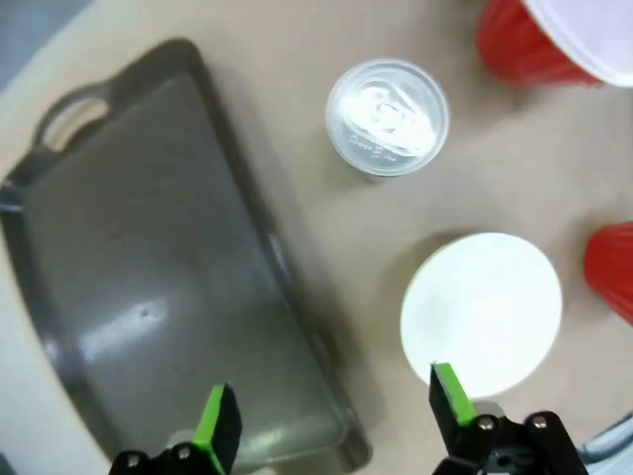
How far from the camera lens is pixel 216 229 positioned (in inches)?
10.28

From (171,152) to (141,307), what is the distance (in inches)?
5.06

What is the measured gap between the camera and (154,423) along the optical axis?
29.5 centimetres

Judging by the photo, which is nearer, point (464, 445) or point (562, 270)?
point (464, 445)

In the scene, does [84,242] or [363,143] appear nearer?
[363,143]

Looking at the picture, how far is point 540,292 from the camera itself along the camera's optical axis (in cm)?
22.8

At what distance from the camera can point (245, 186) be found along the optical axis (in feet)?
0.835

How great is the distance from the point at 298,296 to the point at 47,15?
1.227 feet

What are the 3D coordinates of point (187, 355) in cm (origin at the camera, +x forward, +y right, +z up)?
(27.9, -10.1, -9.2)

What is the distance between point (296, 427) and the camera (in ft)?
0.941

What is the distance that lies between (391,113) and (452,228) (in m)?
0.128

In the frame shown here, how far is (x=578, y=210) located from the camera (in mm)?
253

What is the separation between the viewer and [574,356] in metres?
0.273

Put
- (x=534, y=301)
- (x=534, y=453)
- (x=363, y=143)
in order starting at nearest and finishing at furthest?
(x=534, y=453) < (x=363, y=143) < (x=534, y=301)

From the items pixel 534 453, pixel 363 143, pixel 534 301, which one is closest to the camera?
pixel 534 453

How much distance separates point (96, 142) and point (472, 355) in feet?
1.126

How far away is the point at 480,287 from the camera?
0.233 m

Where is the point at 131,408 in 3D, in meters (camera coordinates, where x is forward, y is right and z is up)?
(0.294, -0.173, -0.158)

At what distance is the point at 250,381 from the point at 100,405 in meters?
0.173

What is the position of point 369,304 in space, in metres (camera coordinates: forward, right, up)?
(0.269, 0.046, -0.045)

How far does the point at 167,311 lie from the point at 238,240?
0.282 ft

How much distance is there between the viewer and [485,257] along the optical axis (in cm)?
23.1

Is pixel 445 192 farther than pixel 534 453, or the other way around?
pixel 445 192
